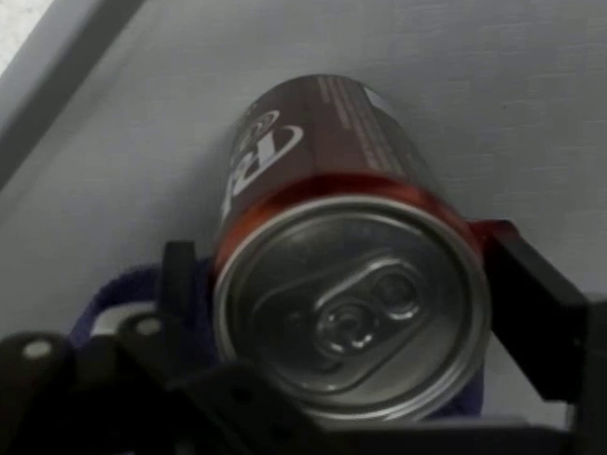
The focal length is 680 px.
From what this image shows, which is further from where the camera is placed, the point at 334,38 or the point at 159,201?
the point at 159,201

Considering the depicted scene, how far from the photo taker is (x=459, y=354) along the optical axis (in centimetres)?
14.7

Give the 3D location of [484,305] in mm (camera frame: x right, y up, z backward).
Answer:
(36, -16, -144)

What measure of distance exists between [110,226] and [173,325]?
0.130 meters

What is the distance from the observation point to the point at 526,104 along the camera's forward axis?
22.8 cm

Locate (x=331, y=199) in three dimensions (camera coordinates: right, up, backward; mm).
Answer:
(5, 6, -134)

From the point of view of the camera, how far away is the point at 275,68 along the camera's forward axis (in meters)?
0.219

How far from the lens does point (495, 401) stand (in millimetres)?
275

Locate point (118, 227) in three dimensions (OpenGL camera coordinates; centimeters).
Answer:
(-6.7, 0.0, -23.9)

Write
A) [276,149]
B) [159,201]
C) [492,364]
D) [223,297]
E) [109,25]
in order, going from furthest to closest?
[492,364], [159,201], [109,25], [276,149], [223,297]

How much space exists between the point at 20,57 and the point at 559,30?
0.166m

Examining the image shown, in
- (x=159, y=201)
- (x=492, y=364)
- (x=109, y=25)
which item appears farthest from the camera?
(x=492, y=364)

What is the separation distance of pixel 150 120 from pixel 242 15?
0.153ft

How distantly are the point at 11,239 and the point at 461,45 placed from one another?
16.9 cm

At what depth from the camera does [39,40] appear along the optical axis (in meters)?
0.196

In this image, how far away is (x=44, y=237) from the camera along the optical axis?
240mm

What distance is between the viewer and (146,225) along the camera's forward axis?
239 millimetres

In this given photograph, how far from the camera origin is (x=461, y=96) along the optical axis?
0.226m

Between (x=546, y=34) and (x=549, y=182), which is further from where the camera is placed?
(x=549, y=182)

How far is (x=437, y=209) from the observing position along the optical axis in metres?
0.137

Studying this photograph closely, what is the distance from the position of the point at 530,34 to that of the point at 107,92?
0.444ft

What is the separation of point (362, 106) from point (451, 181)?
2.52 inches

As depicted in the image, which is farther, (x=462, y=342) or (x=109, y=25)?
(x=109, y=25)
